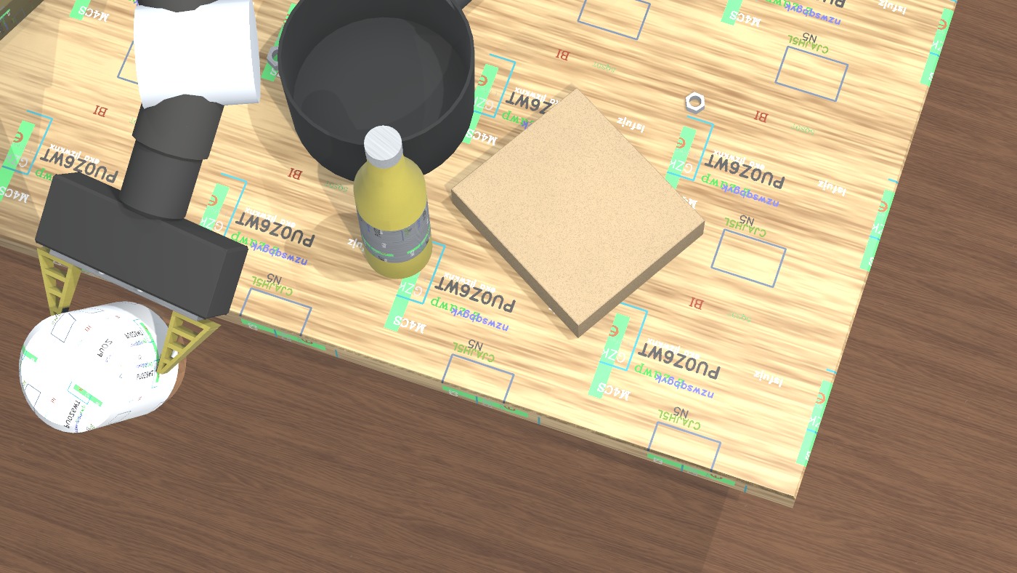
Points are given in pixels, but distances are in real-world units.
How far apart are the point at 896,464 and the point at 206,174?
43.13 inches

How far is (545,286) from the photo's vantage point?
2305mm

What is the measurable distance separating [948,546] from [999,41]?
64.9 centimetres

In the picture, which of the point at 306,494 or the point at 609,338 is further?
the point at 306,494

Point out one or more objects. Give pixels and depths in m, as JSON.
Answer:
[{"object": "nut", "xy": [697, 97], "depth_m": 2.396}, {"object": "pot", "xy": [378, 78], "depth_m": 2.408}]

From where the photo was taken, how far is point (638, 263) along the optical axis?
2.311 metres

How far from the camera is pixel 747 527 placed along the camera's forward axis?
10.250 feet

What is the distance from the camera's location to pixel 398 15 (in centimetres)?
242.3

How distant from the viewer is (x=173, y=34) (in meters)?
1.897

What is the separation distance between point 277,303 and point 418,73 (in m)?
0.247

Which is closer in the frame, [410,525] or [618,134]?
[618,134]

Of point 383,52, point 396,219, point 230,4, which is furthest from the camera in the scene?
point 383,52

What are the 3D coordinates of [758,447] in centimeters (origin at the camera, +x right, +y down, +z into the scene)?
(21.3, 13.7, 228.9)

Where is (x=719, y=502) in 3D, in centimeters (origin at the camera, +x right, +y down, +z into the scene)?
(24.6, 25.2, 313.5)

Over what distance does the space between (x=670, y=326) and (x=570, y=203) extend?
0.450 ft

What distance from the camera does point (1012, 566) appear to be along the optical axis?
3104 mm

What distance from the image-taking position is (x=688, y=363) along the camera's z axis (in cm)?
231.6

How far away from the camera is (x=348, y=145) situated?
90.33 inches
